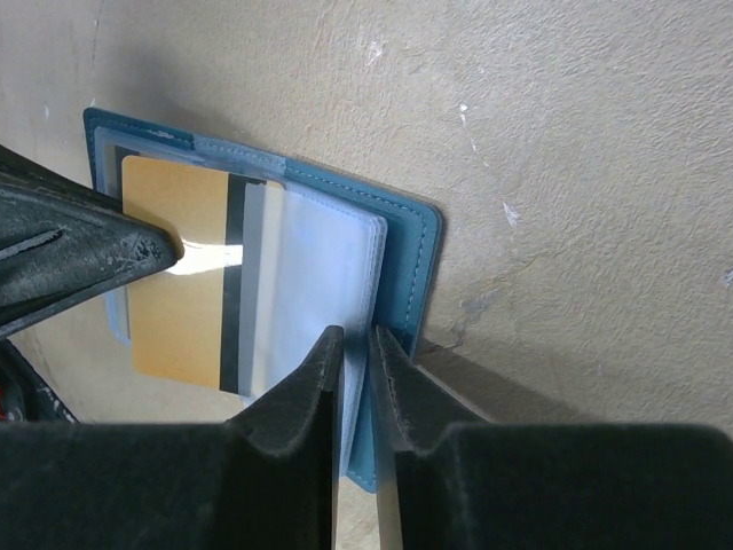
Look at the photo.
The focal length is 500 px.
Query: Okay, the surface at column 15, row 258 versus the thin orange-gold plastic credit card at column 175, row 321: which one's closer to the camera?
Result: The surface at column 15, row 258.
